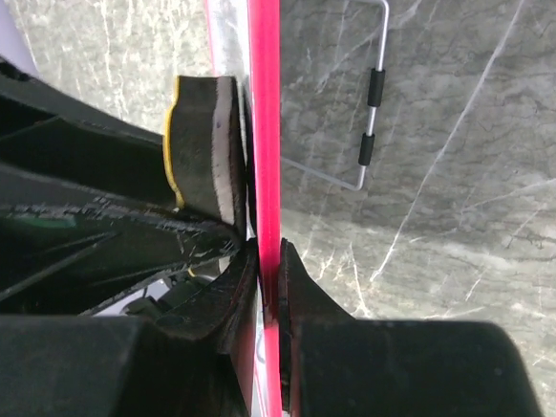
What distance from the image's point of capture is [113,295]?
129 millimetres

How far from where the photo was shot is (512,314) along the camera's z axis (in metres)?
0.31

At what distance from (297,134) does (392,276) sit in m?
0.17

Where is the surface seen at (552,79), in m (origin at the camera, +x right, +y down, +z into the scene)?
(0.160, -0.075, 0.213)

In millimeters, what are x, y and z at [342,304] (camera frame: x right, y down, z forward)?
(77, 114, 447)

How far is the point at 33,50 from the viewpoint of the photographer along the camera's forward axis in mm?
605

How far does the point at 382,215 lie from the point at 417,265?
5.7 centimetres

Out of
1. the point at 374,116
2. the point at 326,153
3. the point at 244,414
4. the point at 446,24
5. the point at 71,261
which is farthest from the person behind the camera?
the point at 326,153

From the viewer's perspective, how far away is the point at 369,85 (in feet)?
0.93

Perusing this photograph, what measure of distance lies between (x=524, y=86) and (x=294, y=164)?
205mm

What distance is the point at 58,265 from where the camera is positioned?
115mm

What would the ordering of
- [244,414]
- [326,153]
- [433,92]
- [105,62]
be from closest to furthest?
[244,414]
[433,92]
[326,153]
[105,62]

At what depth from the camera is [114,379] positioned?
0.03m

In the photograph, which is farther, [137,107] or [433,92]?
[137,107]

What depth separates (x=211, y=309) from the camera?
81mm

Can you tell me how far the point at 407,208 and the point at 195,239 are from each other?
0.24m

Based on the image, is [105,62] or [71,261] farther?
[105,62]

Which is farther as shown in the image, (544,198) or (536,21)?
(544,198)

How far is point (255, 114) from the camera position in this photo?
3.51 inches

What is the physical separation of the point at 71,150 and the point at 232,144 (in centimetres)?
5.7

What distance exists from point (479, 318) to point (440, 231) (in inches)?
3.67

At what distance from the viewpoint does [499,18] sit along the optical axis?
21.3 centimetres

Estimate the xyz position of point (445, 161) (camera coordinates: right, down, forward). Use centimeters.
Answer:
(12.6, -3.5, 27.8)
